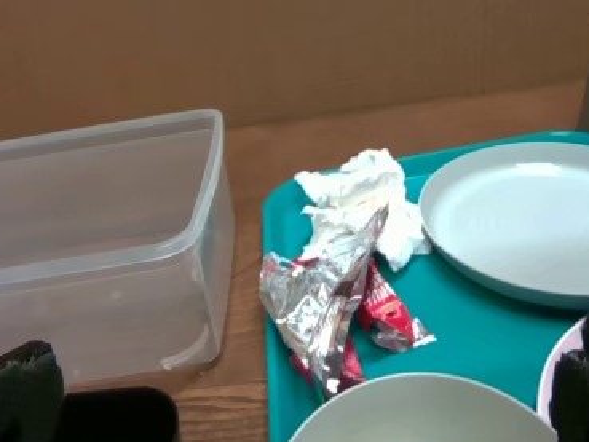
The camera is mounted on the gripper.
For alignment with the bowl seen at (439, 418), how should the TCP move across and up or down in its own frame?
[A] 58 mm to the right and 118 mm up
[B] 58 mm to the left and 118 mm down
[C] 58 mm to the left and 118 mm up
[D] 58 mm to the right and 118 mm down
[D] 58 mm to the right and 118 mm down
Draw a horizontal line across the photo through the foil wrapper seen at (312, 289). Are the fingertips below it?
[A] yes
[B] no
[A] yes
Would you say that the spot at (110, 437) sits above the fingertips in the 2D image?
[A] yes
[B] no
[B] no
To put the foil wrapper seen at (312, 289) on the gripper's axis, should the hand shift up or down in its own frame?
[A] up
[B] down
[B] down
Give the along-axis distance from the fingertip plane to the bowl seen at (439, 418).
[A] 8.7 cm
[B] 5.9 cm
[A] 8.7 cm
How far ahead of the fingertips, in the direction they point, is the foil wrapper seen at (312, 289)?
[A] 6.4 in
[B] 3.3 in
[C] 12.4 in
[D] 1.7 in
[A] 6.4 in
